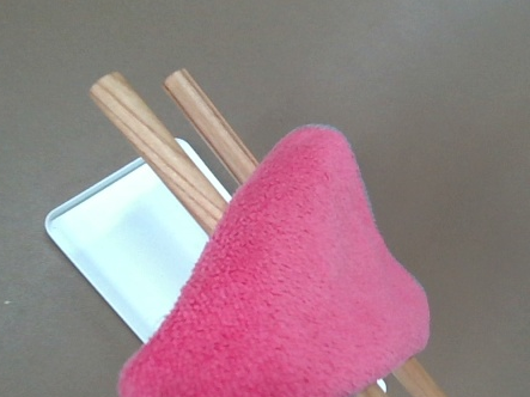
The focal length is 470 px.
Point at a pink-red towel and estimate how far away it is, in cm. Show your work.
Position in the image: (298, 310)
Edges: (203, 251), (385, 374)
Size in pixels = sqrt((385 - 203)^2 + (374 - 251)^2) = 220 px
Real size: about 7.0 cm
Depth = focal length * real size / size in pixels = 470 * 7.0 / 220 = 15.0 cm
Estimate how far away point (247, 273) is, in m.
0.142
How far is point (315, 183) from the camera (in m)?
0.163
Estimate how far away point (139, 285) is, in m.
0.284
